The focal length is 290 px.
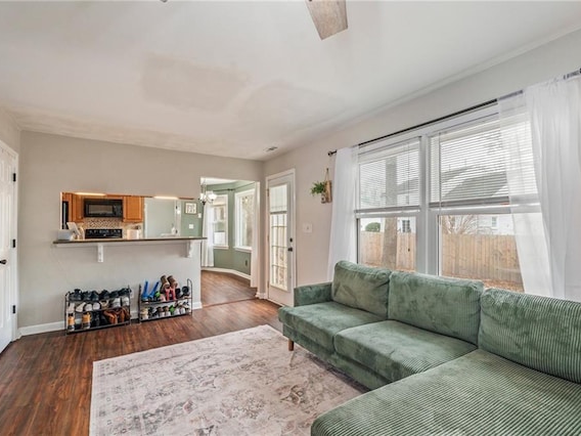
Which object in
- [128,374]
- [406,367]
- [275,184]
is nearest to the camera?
[406,367]

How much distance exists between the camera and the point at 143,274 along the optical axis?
14.3 ft

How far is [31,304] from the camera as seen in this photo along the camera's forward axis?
366 centimetres

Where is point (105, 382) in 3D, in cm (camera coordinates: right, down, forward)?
(-156, 139, 247)

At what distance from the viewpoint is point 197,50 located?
207 centimetres

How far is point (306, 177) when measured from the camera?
441cm

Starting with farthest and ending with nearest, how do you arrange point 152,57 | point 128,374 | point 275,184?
point 275,184 → point 128,374 → point 152,57

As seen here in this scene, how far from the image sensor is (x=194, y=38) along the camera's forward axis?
1.93 meters

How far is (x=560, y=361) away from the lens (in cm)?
161

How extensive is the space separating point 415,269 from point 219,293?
4.00 m

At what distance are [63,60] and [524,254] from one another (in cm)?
363

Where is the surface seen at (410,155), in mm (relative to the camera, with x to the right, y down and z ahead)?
(1209, -633, 2969)

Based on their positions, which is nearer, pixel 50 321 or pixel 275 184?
pixel 50 321

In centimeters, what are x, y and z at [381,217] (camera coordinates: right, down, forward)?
(101, 0, 329)

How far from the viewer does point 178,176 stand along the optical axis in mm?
4664

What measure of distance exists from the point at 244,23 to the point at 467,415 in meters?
2.37

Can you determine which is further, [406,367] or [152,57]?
[152,57]

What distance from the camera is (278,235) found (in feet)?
16.9

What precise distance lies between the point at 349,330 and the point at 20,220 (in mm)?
4112

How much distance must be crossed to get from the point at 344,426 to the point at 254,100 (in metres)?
2.72

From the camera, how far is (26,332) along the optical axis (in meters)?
3.60

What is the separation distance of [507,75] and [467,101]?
1.01ft

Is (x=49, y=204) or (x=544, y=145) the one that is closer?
(x=544, y=145)
